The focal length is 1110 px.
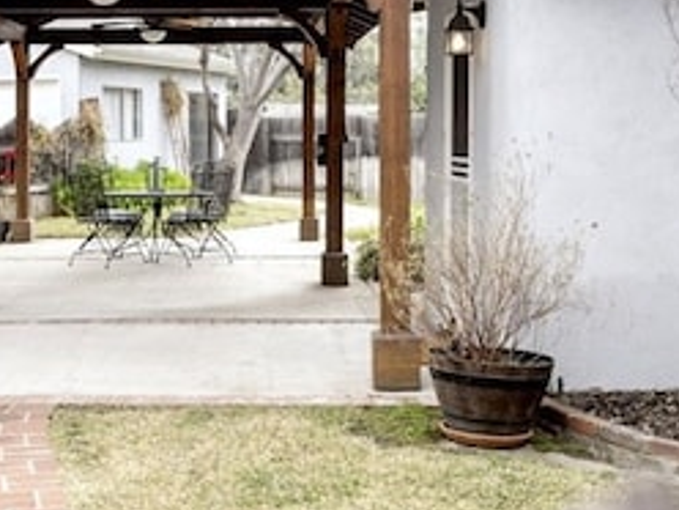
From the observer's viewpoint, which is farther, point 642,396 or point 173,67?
point 173,67

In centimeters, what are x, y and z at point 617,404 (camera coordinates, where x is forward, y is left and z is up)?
(689, -162, -86)

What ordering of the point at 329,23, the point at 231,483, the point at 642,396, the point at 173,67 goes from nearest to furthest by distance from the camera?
the point at 231,483 < the point at 642,396 < the point at 329,23 < the point at 173,67

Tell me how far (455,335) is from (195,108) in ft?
73.5

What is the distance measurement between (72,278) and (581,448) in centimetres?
724

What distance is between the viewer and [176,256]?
46.3 feet

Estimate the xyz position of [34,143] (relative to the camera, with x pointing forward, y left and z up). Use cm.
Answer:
(1947, 552, 200)

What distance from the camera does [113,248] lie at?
47.9 feet

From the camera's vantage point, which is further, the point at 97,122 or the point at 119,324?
the point at 97,122

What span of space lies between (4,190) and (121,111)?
6425 mm

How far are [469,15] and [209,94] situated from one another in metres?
19.4

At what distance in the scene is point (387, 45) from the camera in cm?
701

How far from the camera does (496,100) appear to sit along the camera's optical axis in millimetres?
7357

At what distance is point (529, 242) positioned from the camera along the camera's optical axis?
6.58m

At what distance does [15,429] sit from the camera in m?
6.18

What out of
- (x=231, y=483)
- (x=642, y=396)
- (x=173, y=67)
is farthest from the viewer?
(x=173, y=67)

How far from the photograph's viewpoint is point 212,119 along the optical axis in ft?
89.0

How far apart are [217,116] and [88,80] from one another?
7.21 meters

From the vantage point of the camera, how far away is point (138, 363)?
26.1 ft

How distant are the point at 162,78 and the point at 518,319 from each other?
20.5 meters

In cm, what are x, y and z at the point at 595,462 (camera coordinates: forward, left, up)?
(609, -131, -106)

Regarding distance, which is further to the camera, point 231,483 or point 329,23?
point 329,23

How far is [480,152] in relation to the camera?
8.05 m
